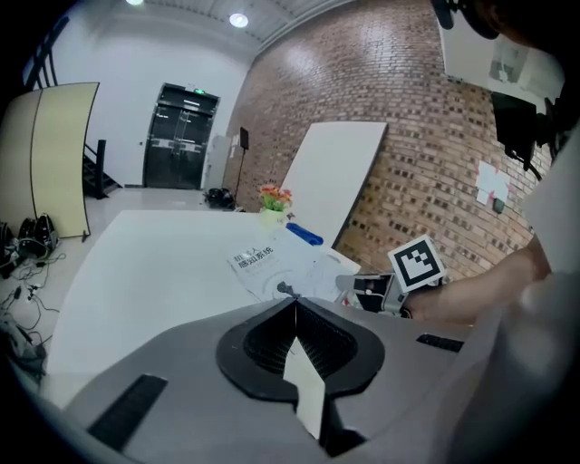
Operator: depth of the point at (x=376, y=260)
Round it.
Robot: Close to 109 centimetres.
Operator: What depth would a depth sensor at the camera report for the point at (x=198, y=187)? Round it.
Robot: 414 centimetres from the camera.
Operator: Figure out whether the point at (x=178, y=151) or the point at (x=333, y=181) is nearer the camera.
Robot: The nearer one is the point at (x=333, y=181).
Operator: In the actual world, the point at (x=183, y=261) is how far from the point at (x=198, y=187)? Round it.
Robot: 517 centimetres or so.
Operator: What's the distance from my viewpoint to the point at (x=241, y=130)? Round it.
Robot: I'd say 212 centimetres.
